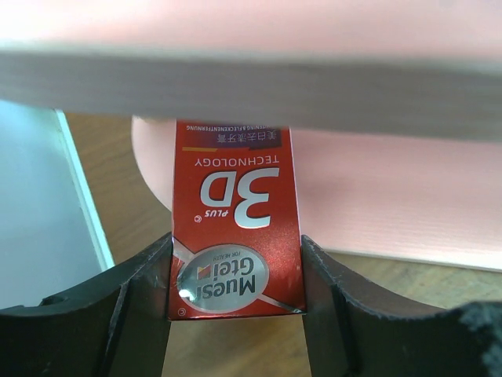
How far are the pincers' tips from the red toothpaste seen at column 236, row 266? Looks like 0.9 in.
